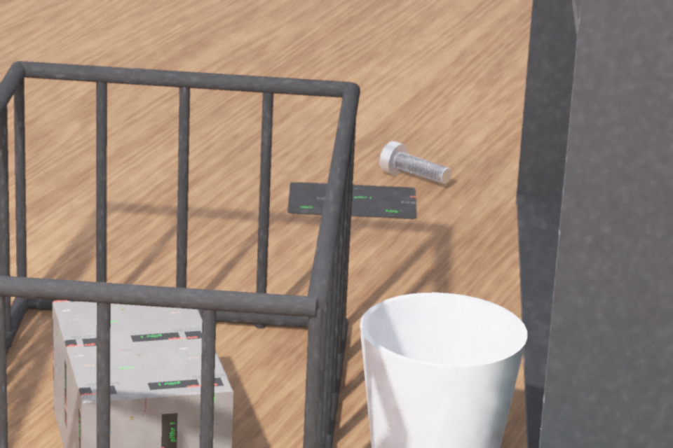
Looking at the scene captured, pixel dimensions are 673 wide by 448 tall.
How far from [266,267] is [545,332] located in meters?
0.17

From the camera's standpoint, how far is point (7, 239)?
1.21 metres

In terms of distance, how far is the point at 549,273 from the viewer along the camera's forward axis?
4.430ft

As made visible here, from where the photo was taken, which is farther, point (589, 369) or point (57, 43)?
point (57, 43)

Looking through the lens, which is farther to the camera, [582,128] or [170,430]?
[170,430]

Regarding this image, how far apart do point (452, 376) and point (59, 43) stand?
0.78 metres

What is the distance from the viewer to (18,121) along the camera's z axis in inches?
48.63

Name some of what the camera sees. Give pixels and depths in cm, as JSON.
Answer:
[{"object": "card", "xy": [362, 200], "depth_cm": 146.2}]

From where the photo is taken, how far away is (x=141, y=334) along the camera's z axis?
1.11 m

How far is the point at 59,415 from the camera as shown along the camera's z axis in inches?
45.19

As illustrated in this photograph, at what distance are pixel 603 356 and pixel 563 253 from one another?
0.186 feet

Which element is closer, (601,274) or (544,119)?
(601,274)

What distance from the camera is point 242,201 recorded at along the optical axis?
57.23 inches

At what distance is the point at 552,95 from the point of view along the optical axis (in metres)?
1.44

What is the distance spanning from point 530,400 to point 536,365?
43 millimetres

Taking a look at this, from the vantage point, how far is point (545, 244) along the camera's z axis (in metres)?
1.39

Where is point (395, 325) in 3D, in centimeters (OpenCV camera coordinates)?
(3.0, 5.2, 110.9)

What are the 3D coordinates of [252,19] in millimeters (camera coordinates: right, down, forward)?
(-71, -171, 1814)
